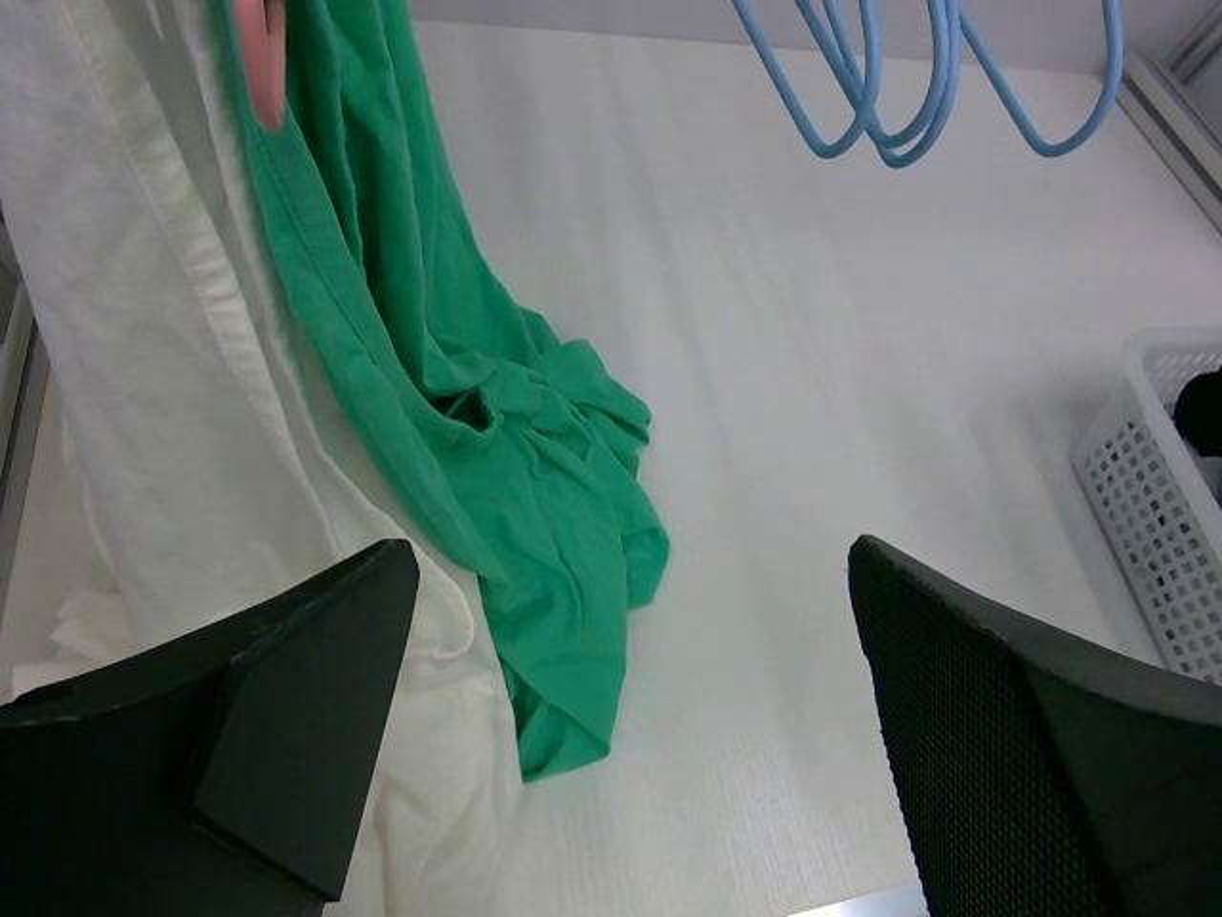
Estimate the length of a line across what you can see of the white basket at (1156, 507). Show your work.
True span ≈ 18.7 cm
Edges: (1147, 333), (1147, 619)
Span in pixels = 619 - 333 = 286 px
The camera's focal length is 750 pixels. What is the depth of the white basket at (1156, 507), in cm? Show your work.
Depth = focal length * true span / span in pixels = 750 * 18.7 / 286 = 49.0 cm
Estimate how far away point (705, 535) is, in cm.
45.8
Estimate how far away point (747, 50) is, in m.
0.71
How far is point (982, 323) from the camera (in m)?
0.60
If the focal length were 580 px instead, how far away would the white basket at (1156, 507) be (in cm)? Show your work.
Depth = focal length * true span / span in pixels = 580 * 18.7 / 286 = 37.9 cm
